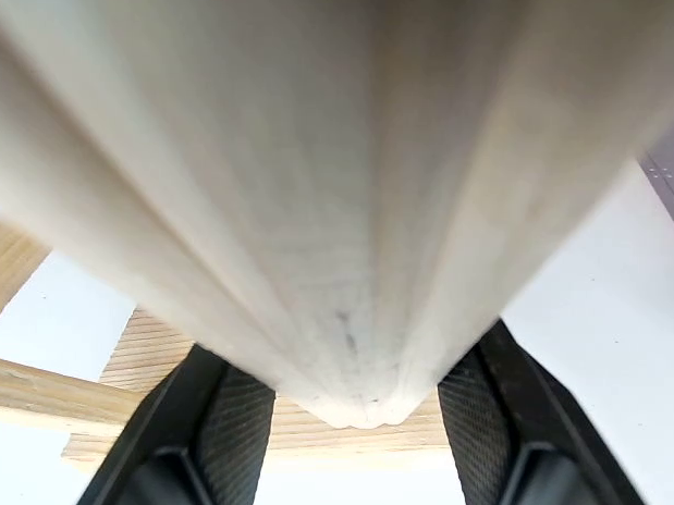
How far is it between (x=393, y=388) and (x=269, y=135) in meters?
0.056

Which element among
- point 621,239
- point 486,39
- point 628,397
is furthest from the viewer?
point 621,239

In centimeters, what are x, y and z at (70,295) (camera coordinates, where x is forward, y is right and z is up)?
(30.2, -24.1, -3.9)

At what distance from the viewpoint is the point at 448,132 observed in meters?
0.046

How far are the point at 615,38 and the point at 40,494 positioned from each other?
12.46 inches

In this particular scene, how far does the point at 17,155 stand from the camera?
5.1 cm

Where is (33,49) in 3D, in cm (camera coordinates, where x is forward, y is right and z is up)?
(4.7, -4.1, 2.8)

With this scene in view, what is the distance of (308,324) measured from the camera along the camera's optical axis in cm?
5.7

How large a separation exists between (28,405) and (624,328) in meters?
0.295

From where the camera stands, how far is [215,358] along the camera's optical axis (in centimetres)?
6.2

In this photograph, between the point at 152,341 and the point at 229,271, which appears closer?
the point at 229,271

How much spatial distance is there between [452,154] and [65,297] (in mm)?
368

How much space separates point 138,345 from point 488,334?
189 mm

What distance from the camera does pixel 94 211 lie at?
0.052m

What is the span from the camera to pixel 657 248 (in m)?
0.220

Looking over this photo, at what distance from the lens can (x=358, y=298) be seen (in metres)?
0.054

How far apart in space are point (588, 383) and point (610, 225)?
0.427 ft

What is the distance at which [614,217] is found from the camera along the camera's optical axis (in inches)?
9.65

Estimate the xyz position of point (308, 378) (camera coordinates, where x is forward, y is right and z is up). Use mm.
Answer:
(69, -6, -27)

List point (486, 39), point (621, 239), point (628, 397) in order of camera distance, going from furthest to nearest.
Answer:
point (621, 239)
point (628, 397)
point (486, 39)

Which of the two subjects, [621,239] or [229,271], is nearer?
[229,271]

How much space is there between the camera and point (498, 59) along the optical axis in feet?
0.141

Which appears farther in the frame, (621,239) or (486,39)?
(621,239)
